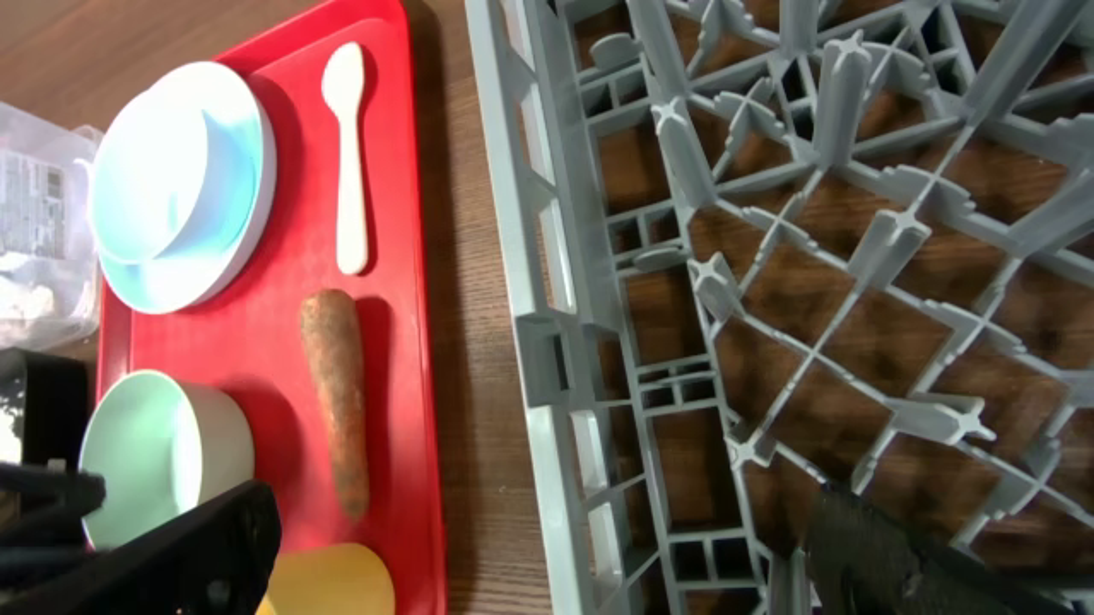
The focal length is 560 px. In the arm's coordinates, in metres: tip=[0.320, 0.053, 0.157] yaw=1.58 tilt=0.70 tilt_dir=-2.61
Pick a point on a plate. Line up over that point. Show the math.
Plate: at (161, 284)
Going straight down, the gripper lands at: (687, 441)
Offset right in the picture ≈ -0.357 m
Offset up in the picture ≈ 0.093 m
Picture right, in the arm's axes = (cos(yaw), sin(yaw)) = (cos(1.58), sin(1.58)) = (-0.009, 1.000)
Picture up, in the arm's axes = (-sin(yaw), cos(yaw)) = (-1.000, -0.009)
Move = offset right * picture right + offset up * picture up = -0.357 * (-0.009, 1.000) + 0.093 * (-1.000, -0.009) = (-0.090, -0.358) m
Target = tip + move = (0.320, 0.053) + (-0.090, -0.358) = (0.230, -0.305) m
Length of the move = sqrt((-0.090)^2 + (-0.358)^2) = 0.369 m
Lined up to begin with (within 0.02 m)? 0.369 >= 0.02, so no
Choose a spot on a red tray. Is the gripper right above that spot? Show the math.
Red tray: at (223, 344)
Going straight down, the gripper lands at: (687, 441)
Offset right in the picture ≈ -0.314 m
Offset up in the picture ≈ 0.052 m
Picture right, in the arm's axes = (cos(yaw), sin(yaw)) = (cos(1.58), sin(1.58)) = (-0.009, 1.000)
Picture up, in the arm's axes = (-sin(yaw), cos(yaw)) = (-1.000, -0.009)
Move = offset right * picture right + offset up * picture up = -0.314 * (-0.009, 1.000) + 0.052 * (-1.000, -0.009) = (-0.049, -0.314) m
Target = tip + move = (0.320, 0.053) + (-0.049, -0.314) = (0.271, -0.261) m
Length of the move = sqrt((-0.049)^2 + (-0.314)^2) = 0.318 m
Lined up (within 0.02 m)? 0.318 >= 0.02, so no
